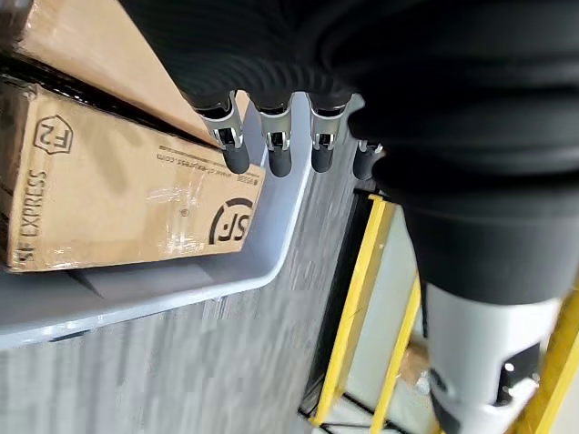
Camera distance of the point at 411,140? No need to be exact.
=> 0.05 meters
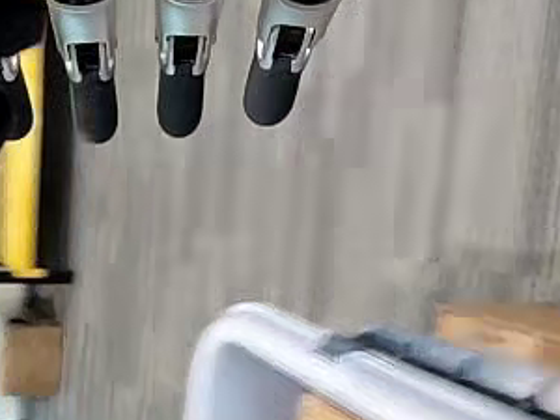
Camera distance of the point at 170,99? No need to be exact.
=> 0.18 meters
